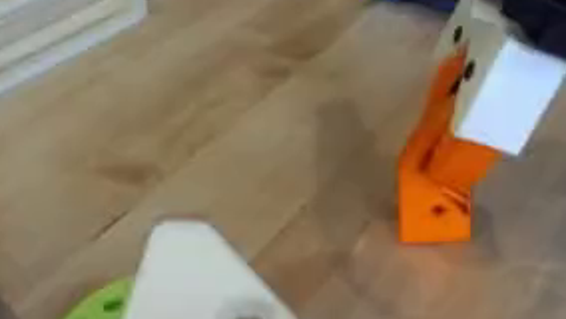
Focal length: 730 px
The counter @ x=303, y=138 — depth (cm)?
50 centimeters
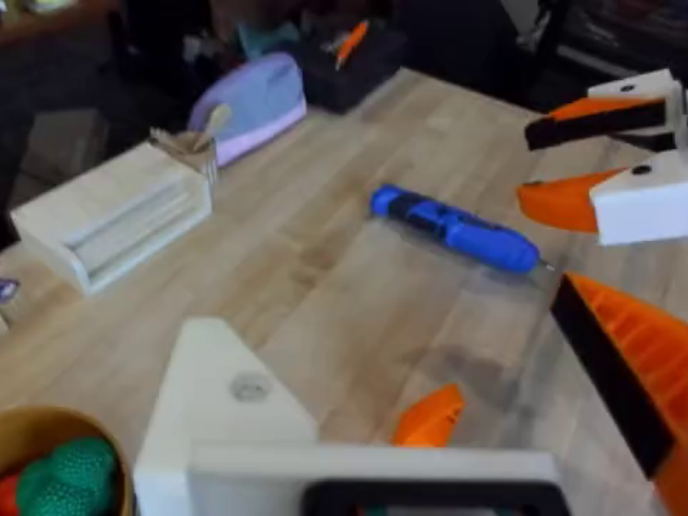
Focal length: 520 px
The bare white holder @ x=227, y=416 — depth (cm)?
9 centimeters
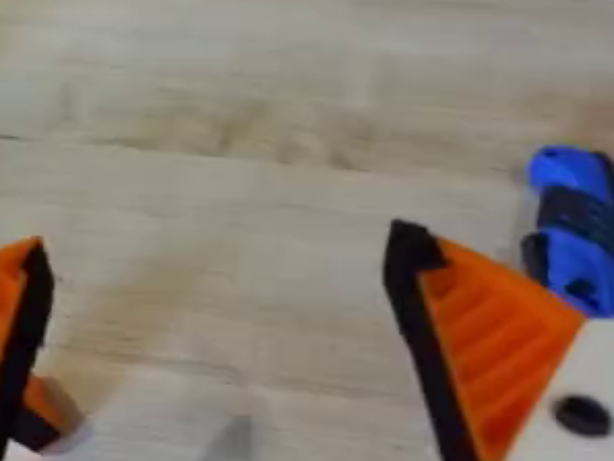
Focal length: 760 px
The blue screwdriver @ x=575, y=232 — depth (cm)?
41 centimeters
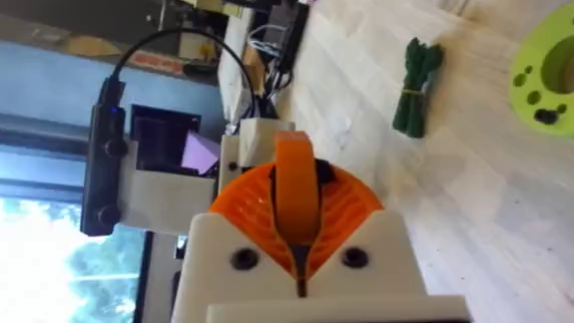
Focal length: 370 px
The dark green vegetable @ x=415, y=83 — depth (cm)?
38 centimeters
